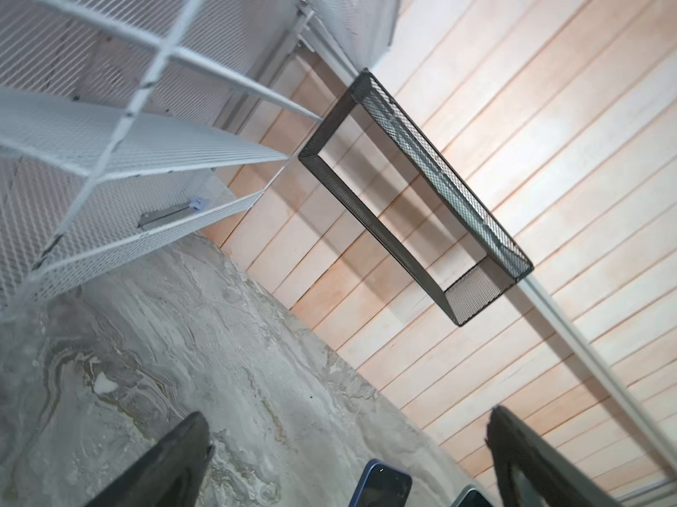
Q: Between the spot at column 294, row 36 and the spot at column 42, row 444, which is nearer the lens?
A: The spot at column 42, row 444
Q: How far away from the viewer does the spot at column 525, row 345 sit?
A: 56.7 centimetres
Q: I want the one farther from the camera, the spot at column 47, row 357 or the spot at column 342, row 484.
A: The spot at column 342, row 484
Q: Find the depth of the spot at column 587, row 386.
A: 57.6 centimetres
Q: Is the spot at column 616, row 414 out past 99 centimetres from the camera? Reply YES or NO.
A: NO
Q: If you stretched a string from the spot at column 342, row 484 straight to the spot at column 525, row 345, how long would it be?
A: 43.6 centimetres
